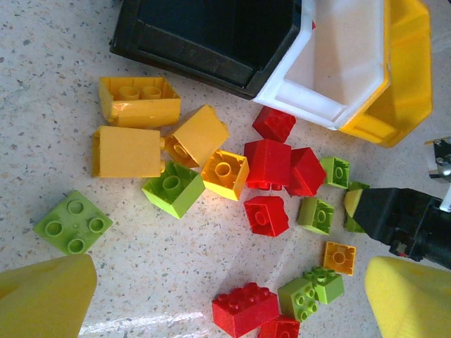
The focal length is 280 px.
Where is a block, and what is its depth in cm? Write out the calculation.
Location: (72, 227)
Endpoints: (54, 208), (91, 244)
Apparent span = √((91 - 54)² + (244 - 208)²) = 52 px
Physical span ≈ 3.1 cm
Depth = focal length × physical span / apparent span = 280 × 3.1 / 52 = 16.7 cm
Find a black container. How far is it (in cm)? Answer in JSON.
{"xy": [224, 44], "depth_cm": 25.6}
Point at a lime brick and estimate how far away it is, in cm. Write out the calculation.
Location: (173, 191)
Endpoints: (158, 206), (190, 169)
Apparent span = √((190 - 158)² + (206 - 169)²) = 49 px
Physical span ≈ 3.6 cm
Depth = focal length × physical span / apparent span = 280 × 3.6 / 49 = 20.6 cm
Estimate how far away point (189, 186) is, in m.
0.192
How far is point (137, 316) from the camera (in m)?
0.200
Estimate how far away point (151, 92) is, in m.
0.197
